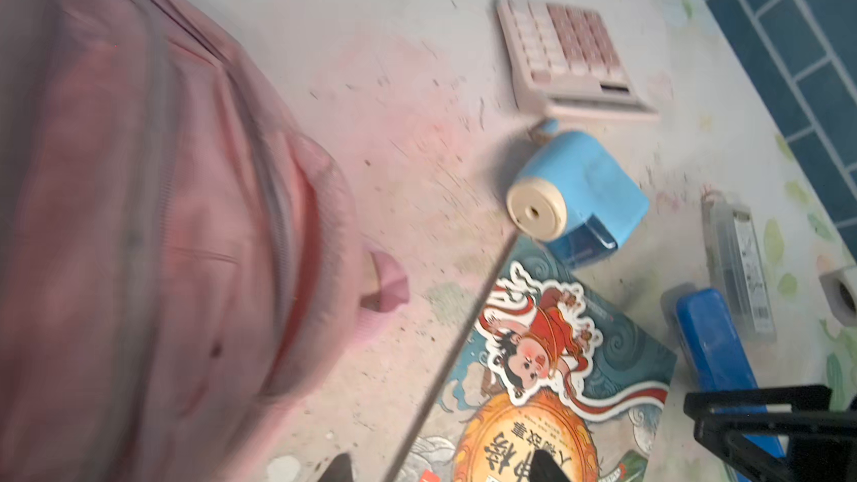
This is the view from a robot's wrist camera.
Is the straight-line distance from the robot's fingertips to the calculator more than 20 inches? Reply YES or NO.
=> NO
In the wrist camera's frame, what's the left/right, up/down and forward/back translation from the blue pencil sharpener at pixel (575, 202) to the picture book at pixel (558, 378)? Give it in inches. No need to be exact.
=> Left: 0 inches, then down: 5 inches, then forward: 1 inch
